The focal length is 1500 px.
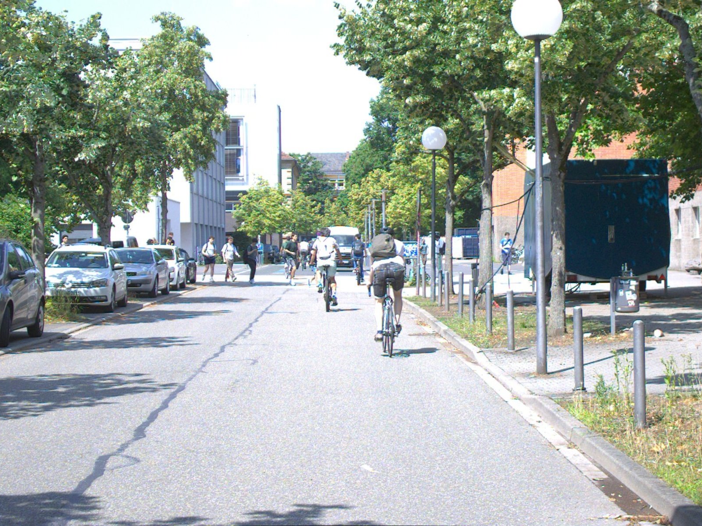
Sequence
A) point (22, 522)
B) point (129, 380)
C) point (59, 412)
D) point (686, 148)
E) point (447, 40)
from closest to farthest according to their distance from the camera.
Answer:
point (22, 522)
point (59, 412)
point (129, 380)
point (447, 40)
point (686, 148)

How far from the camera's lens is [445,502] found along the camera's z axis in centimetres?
882

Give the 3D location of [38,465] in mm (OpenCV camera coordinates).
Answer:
(-2145, 1380, 10303)

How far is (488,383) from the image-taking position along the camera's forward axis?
52.2ft

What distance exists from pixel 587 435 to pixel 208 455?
2.82 m

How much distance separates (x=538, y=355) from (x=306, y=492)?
32.6 ft

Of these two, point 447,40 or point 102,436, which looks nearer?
point 102,436

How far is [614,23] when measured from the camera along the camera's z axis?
20797 millimetres

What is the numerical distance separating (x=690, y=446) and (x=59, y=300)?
2092cm

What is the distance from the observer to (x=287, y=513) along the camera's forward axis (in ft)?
27.7

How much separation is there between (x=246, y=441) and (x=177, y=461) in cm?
123

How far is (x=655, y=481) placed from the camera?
29.7 ft

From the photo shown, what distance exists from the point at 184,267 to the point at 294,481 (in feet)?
126

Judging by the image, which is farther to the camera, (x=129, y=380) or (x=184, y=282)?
(x=184, y=282)

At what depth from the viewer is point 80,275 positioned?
32.7m

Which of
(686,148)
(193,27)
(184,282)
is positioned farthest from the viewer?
(193,27)

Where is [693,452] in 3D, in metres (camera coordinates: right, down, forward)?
(2.27, 1.25, 9.99)

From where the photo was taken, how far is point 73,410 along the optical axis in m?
13.7

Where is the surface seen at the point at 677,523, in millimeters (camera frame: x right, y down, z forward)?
(1754, 1391, 8099)

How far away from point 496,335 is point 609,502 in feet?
42.2

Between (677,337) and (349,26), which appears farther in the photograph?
(349,26)

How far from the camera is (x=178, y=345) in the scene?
2218 cm

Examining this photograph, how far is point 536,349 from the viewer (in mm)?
19246
